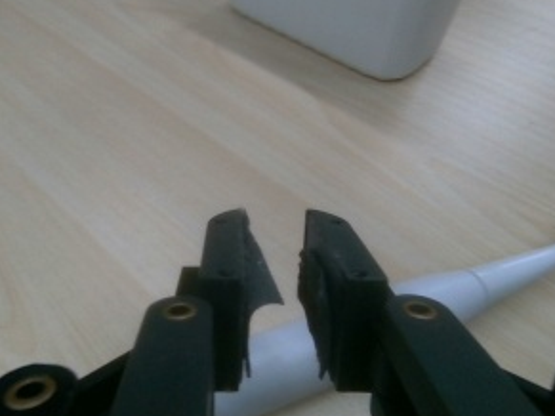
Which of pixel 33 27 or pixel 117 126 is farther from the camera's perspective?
pixel 33 27

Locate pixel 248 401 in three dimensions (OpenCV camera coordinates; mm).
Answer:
(-9, 63, 132)

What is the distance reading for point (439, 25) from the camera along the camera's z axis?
24.0 centimetres

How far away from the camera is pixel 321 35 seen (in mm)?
255

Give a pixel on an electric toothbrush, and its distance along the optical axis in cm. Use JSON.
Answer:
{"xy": [489, 277], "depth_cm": 16.4}

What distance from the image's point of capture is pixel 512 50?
28.7cm

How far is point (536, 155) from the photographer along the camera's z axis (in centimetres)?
23.0

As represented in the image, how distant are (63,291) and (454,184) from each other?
0.616ft

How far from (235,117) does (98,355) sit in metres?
0.141

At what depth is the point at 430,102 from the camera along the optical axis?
0.250 metres

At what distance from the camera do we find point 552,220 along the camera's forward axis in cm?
20.5

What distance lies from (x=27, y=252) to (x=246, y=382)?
0.370 ft

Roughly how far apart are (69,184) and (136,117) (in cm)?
5.4

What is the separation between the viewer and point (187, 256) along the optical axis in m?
0.177

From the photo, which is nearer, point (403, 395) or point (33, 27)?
point (403, 395)

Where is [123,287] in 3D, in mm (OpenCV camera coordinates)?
(-64, 33, 166)

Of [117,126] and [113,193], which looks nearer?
[113,193]

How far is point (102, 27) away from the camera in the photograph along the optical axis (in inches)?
10.72
